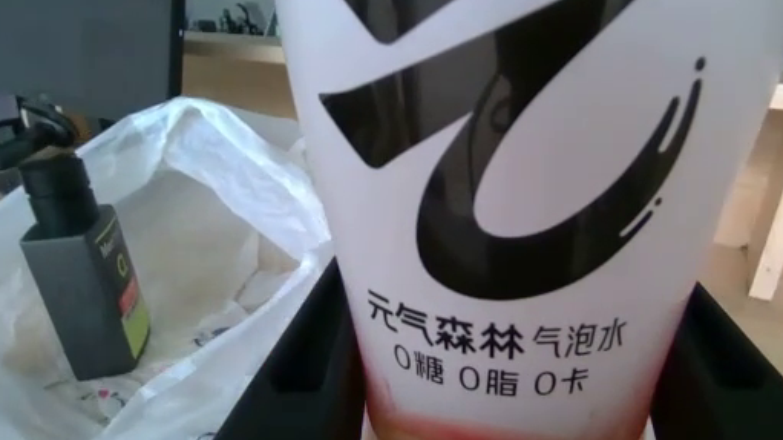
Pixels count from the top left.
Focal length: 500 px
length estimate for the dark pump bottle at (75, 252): 5 in
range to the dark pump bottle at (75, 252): 11 in
